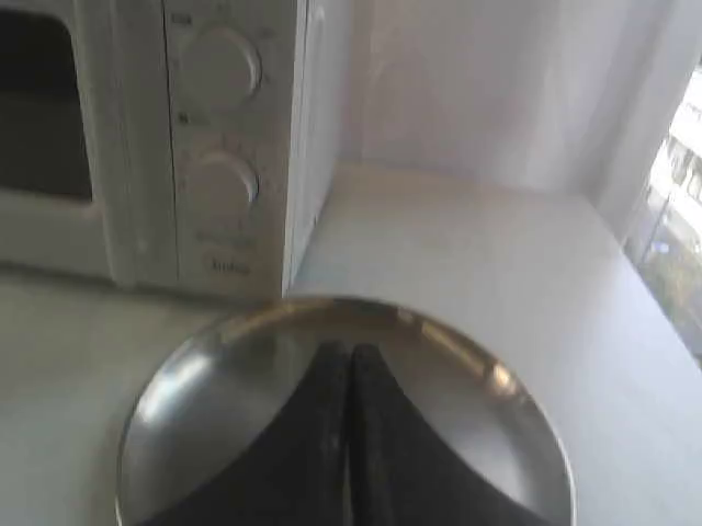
closer: the surface at x=216, y=88 or the surface at x=348, y=284 ... the surface at x=216, y=88
depth reading for the tray at pixel x=207, y=373 ... 35.7 cm
sensor-to-dials at pixel x=219, y=185 distance ... 37.6 cm
the dials at pixel x=219, y=185 / the tray at pixel x=207, y=373 distance ... 12.7 cm
